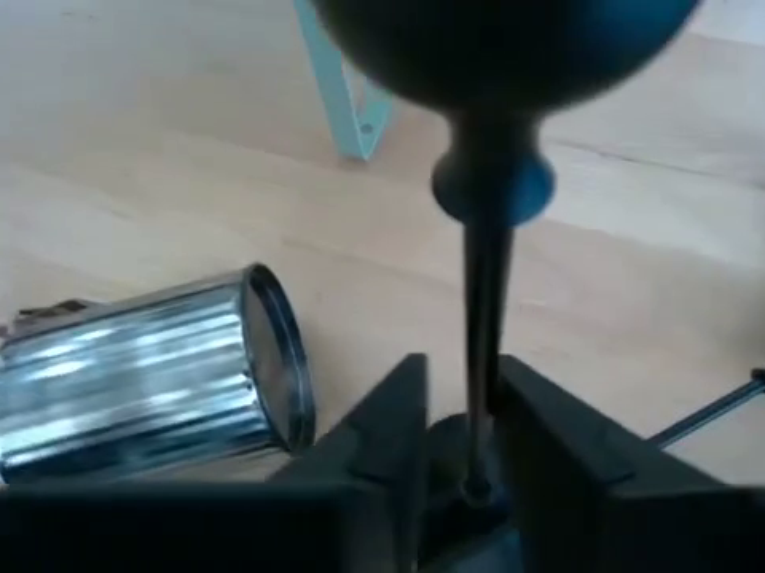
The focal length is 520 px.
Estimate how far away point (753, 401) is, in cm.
22.1
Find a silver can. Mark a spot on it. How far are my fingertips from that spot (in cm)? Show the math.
Where the fingertips would meet: pixel (465, 371), depth ≈ 10.9 cm
Silver can: pixel (142, 384), depth ≈ 16.4 cm
Ahead = object depth - fingertip depth = 16.4 - 10.9 = 5.5 cm
Right of the fingertips ≈ -9.7 cm
Down from the fingertips ≈ 1.4 cm
Distance = √(ahead² + right² + down²) = √(5.5² + (-9.7)² + 1.4²) = 11.2 cm
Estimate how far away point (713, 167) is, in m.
0.261
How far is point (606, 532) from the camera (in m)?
0.054
